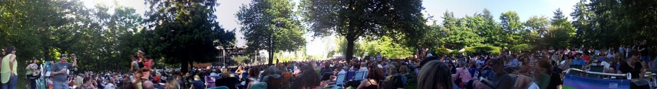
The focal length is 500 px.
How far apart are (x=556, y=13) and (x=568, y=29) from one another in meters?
13.4

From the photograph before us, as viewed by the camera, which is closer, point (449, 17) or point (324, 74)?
point (324, 74)

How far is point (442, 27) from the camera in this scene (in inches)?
2347

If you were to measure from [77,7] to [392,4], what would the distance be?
25.4 m

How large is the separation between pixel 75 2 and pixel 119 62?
5752mm

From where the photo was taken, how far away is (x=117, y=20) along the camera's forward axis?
43.2 metres

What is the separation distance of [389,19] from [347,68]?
44.5 feet

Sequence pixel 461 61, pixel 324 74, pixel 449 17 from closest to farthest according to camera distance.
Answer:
pixel 461 61
pixel 324 74
pixel 449 17

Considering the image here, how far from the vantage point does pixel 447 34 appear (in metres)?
60.5

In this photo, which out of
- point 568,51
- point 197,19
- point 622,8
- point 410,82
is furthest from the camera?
point 197,19

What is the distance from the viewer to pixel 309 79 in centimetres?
773

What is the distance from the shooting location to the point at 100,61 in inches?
1604

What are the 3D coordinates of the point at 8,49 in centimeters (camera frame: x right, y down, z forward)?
(-462, 7, 721)

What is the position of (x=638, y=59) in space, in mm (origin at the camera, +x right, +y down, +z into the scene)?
(4632, 230, 7480)

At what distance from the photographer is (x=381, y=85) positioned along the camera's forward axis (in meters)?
5.80

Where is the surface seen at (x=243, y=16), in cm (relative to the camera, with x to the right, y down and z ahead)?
(-805, -266, 4709)

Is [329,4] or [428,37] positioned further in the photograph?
[428,37]

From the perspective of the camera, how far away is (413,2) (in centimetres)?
3127

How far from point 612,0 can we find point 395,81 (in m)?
18.4

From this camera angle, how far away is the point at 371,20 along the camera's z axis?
30.4m

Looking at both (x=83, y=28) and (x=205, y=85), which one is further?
(x=83, y=28)

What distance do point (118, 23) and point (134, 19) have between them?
1456 millimetres

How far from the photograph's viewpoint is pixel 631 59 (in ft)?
24.1
